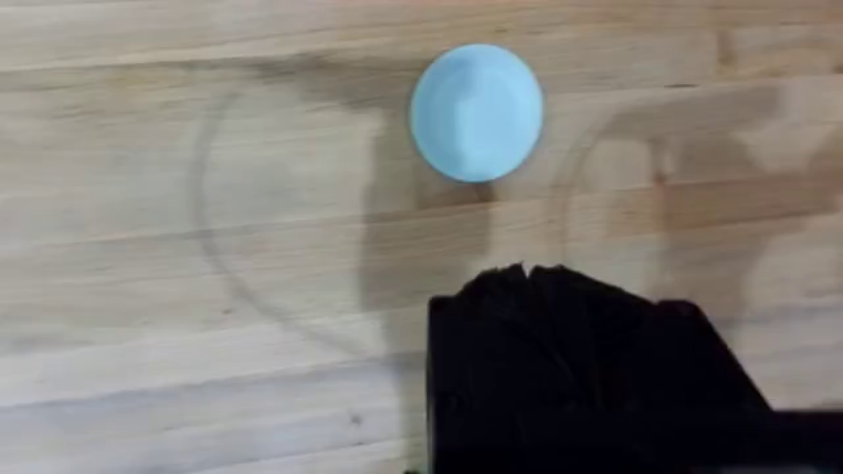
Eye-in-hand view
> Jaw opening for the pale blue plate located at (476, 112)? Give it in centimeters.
11.7 centimeters
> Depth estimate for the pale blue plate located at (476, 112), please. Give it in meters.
0.417 meters
